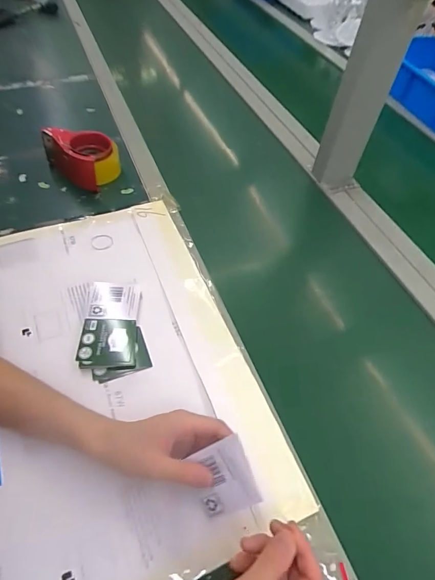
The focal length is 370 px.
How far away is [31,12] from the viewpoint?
1144 mm

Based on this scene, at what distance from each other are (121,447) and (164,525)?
90 mm

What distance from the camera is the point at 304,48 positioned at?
1.264m

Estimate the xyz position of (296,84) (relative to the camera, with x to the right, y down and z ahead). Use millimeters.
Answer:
(289, -750, 1342)

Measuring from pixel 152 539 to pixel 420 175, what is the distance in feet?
2.972

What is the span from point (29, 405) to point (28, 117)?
693 mm

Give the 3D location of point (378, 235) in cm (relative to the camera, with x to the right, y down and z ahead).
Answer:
(30.0, -10.2, 68.6)

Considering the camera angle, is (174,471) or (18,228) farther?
(18,228)

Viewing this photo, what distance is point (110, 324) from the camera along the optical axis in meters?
0.504

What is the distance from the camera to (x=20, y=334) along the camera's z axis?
0.499 m

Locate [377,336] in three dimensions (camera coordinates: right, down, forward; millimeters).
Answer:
(497, 145, 1140)

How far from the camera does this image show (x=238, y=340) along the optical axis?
20.14 inches

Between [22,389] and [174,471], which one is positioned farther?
[22,389]

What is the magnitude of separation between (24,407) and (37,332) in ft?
0.404

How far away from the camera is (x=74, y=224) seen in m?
0.631

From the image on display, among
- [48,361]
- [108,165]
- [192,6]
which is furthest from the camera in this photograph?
[192,6]

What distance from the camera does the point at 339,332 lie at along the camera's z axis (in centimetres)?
123.2

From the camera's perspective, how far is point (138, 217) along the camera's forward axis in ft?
2.154

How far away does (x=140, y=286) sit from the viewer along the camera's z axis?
1.843ft

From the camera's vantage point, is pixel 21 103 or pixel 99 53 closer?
pixel 21 103

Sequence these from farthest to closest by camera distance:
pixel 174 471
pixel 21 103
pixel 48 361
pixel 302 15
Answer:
pixel 302 15 → pixel 21 103 → pixel 48 361 → pixel 174 471

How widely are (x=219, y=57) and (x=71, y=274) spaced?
3.129ft

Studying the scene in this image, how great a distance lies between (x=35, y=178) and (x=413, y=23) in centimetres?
68.5
